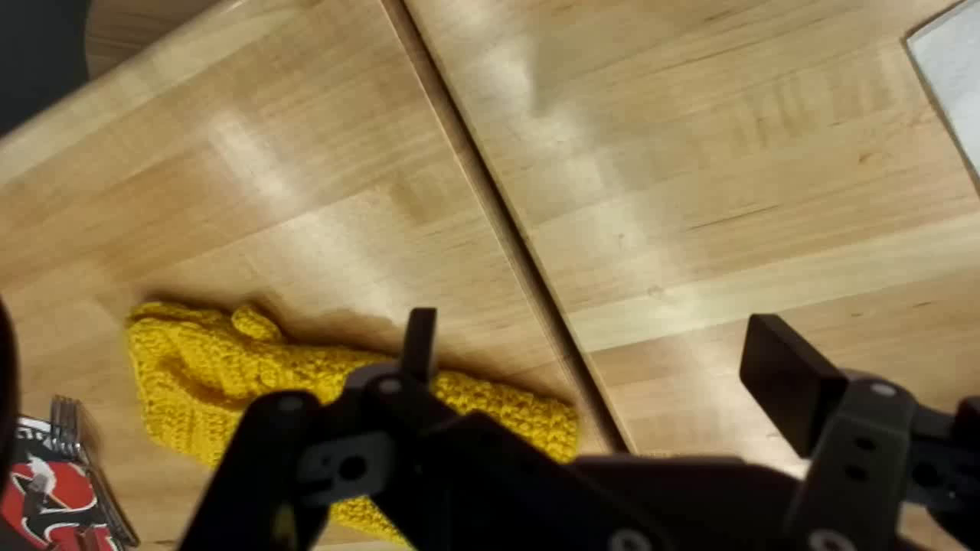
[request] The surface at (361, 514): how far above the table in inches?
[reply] Roughly 0.9 in.
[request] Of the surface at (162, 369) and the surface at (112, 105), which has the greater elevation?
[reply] The surface at (162, 369).
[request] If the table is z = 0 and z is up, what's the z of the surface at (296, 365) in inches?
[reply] Roughly 0.9 in.
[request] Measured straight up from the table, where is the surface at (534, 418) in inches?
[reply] Roughly 0.8 in.
